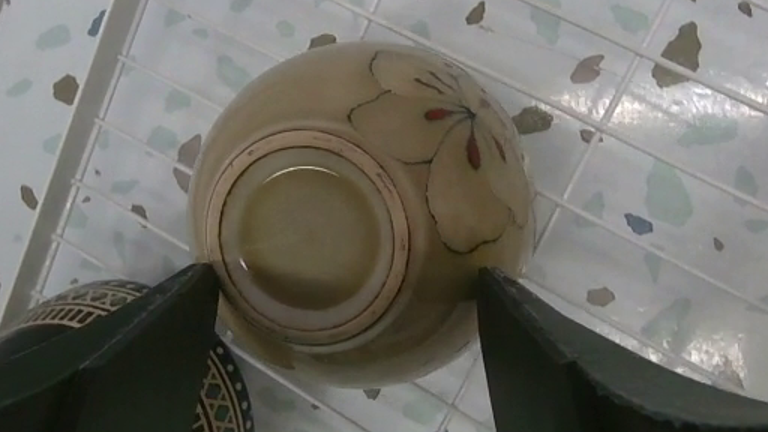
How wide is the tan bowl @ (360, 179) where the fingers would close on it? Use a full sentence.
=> A gripper closing on the tan bowl @ (360, 179) needs an opening of about 0.084 m.
